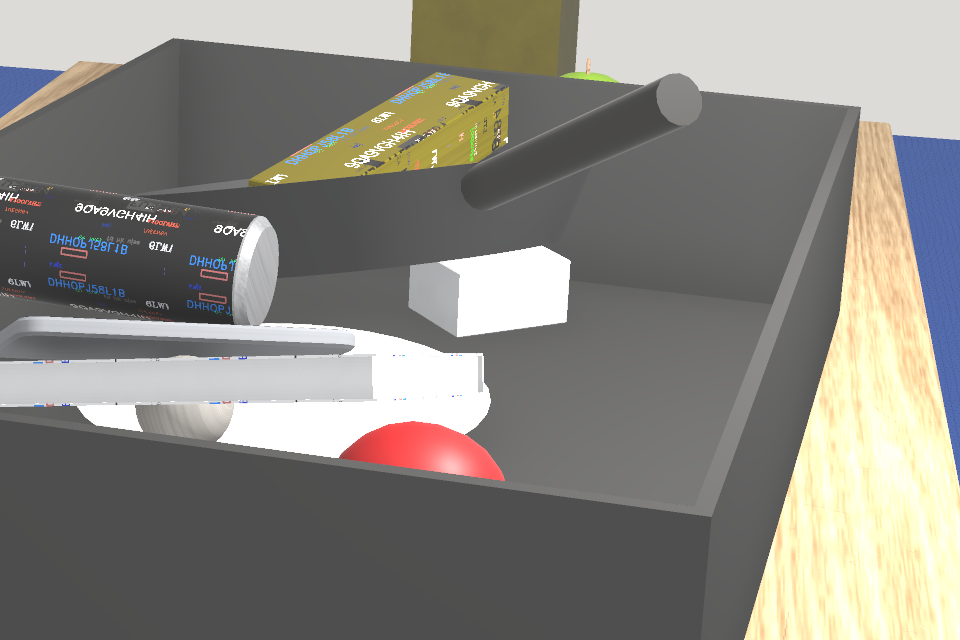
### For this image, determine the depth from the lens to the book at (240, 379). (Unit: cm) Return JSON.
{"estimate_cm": 85.2}

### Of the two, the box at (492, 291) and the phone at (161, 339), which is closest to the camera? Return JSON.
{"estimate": "phone"}

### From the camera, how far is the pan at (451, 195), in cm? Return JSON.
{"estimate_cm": 109.3}

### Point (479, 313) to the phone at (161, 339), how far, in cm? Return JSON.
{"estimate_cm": 29.6}

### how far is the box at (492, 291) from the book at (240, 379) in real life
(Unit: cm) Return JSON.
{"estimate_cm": 40.6}

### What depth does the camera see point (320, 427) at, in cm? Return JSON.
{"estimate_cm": 109.9}

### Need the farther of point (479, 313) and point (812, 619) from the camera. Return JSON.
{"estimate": "point (479, 313)"}

